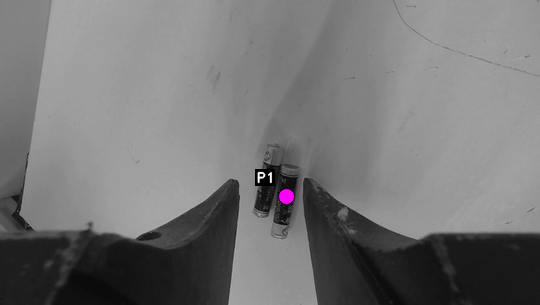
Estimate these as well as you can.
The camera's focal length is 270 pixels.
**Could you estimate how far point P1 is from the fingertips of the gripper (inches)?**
approx. 0.4 inches

